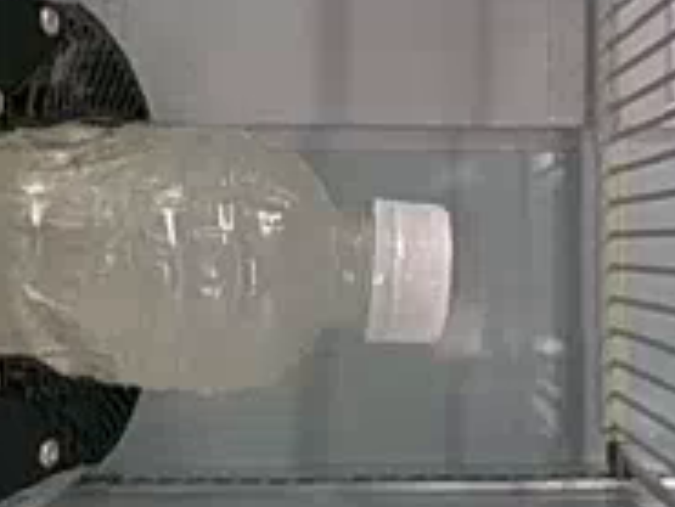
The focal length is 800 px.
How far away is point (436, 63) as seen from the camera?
0.43 metres

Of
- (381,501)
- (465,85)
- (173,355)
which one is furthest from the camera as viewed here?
(465,85)

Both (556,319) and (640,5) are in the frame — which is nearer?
(640,5)

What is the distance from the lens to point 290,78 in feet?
1.43

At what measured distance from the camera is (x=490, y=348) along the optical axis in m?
0.45

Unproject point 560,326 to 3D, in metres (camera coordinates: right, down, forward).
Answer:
(0.127, 0.041, 0.443)

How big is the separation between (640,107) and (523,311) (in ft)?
0.42

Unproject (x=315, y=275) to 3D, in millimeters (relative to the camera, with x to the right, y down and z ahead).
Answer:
(-4, 4, 158)

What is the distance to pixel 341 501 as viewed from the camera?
38.7 centimetres

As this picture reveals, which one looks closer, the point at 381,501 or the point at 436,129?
the point at 381,501

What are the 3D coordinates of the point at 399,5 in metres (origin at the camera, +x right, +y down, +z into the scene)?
(0.034, -0.136, 0.431)

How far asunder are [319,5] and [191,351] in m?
0.32

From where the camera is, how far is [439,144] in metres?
0.44

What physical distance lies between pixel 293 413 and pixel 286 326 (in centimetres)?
30.0

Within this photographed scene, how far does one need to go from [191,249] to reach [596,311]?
13.20 inches

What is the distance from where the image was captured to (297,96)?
0.44 meters

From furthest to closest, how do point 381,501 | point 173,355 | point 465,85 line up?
point 465,85 > point 381,501 > point 173,355

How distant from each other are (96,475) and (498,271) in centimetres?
24.1

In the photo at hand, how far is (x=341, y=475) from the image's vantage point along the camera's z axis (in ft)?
1.43

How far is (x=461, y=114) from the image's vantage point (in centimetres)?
43.3

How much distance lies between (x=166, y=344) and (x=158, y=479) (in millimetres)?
293

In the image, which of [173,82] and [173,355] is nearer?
[173,355]

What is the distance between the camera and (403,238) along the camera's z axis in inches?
6.45
